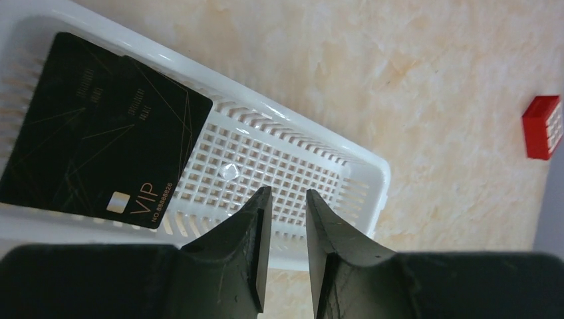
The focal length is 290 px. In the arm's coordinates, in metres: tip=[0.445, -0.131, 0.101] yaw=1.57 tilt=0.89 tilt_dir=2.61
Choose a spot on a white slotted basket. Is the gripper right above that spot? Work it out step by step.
White slotted basket: pixel (288, 155)
Spot straight below the gripper: (230, 173)
Offset right in the image: about 0.052 m
Offset up in the image: about 0.010 m
Image right, in the arm's axes = (cos(yaw), sin(yaw)) = (cos(1.57), sin(1.57)) = (0.001, 1.000)
Image up, in the arm's axes = (-sin(yaw), cos(yaw)) = (-1.000, 0.001)
Move = offset right * image right + offset up * image up = 0.052 * (0.001, 1.000) + 0.010 * (-1.000, 0.001) = (-0.010, 0.052) m
Goal = tip + move = (0.445, -0.131) + (-0.010, 0.052) = (0.435, -0.079) m
Distance to move = sqrt((-0.010)^2 + 0.052^2) = 0.053 m
Lined up (within 0.02 m)? 0.053 >= 0.02, so no
